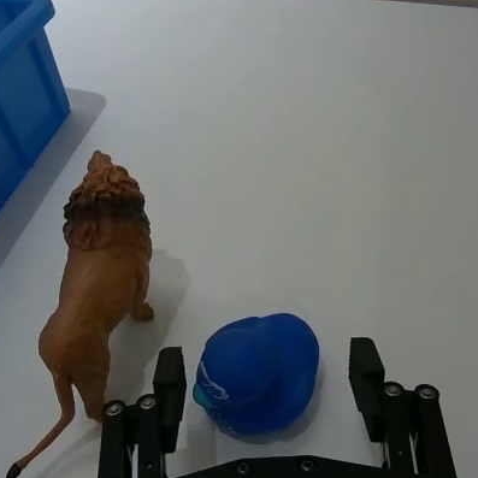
Input: Determine whether the small blue cap is narrower than 100 mm.
a: No
b: Yes
Output: b
Input: How far does the camera sit from the lion doll?
a: 80 mm
b: 175 mm
c: 17 mm
d: 37 mm
Output: b
Input: Between the lion doll at [100, 294] and the small blue cap at [258, 372], how far is it?
a: 28 mm
b: 65 mm
c: 99 mm
d: 42 mm
Output: b
Input: The small blue cap is how far from the camera?
a: 174 mm
b: 120 mm
c: 83 mm
Output: a
